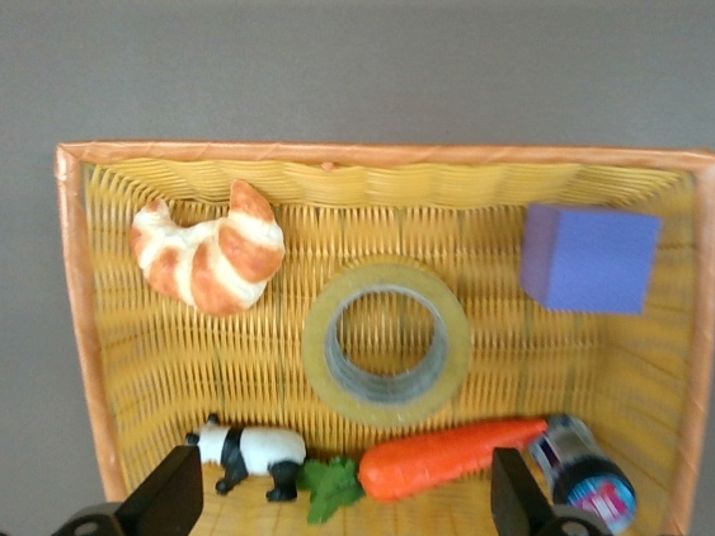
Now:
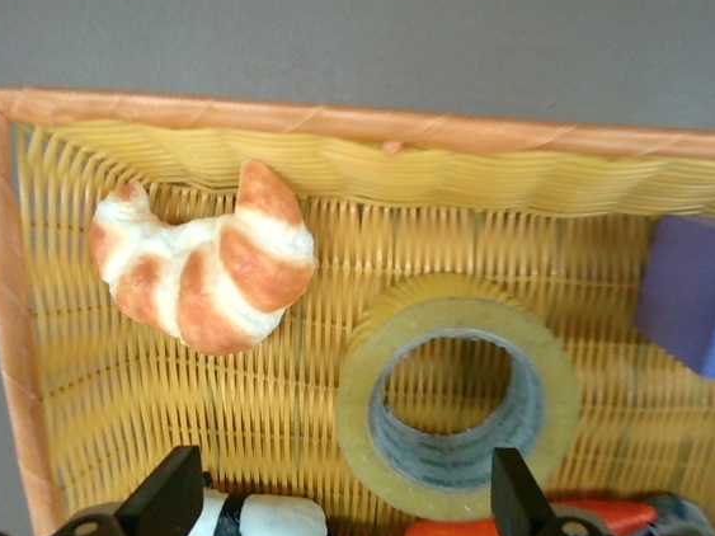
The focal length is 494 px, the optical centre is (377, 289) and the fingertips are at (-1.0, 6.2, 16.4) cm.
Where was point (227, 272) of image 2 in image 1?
[224, 255]
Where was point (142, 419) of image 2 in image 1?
[167, 372]
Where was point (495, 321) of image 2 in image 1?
[405, 278]
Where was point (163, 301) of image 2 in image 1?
[181, 277]
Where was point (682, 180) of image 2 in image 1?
[527, 178]
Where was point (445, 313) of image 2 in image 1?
[371, 275]
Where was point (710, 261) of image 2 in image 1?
[546, 229]
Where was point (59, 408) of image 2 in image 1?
[111, 357]
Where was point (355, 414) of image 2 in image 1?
[315, 351]
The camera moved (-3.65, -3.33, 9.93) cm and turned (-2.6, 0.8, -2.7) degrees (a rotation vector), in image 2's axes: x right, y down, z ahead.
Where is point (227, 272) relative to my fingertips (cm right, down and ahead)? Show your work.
Same point in image 1: (224, 255)
Lens distortion: small
Corrected for the turn = (224, 255) rotated by (2.6, -0.8, 2.7) degrees = (218, 225)
Shift in y = 225 − 272 = -47 px
Pixels from centre = 225 − 289 = -64 px
Depth = (focal length × move down − pixels from centre × move ahead) / shift = (494 × (-3.33) − (-64) × 9.93) / (-47) = (-1645.02 − (-635.52)) / (-47) = -1009.5 / (-47) = 21.5 cm
Right of the camera = (x − centre x) × depth / focal length = (227 − 377) × 21.5 / 494 = -6.5 cm
Down from the camera = (y − centre y) × depth / focal length = (272 − 289) × 21.5 / 494 = -0.7 cm
From the fingertips = (right, down, depth) − fingertips = (-6.5, -0.7, 21.5) − (-1.0, 6.2, 16.4) = (-5.5, -6.9, 5.1) cm
Is that point where the fingertips would close? no
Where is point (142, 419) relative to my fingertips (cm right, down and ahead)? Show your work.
Same point in image 1: (167, 372)
Lens distortion: small
Corrected for the turn = (167, 372) rotated by (2.6, -0.8, 2.7) degrees = (157, 339)
Shift in y = 339 − 419 = -80 px
Pixels from centre = 339 − 289 = 50 px
Depth = (focal length × move down − pixels from centre × move ahead) / shift = (494 × (-3.33) − 50 × 9.93) / (-80) = (-1645.02 − 496.5) / (-80) = -2141.52 / (-80) = 26.8 cm
Right of the camera = (x − centre x) × depth / focal length = (142 − 377) × 26.8 / 494 = -12.7 cm
Down from the camera = (y − centre y) × depth / focal length = (419 − 289) × 26.8 / 494 = 7.1 cm
From the fingertips = (right, down, depth) − fingertips = (-12.7, 7.1, 26.8) − (-1.0, 6.2, 16.4) = (-11.7, 0.9, 10.4) cm
Is that point where the fingertips would close? no
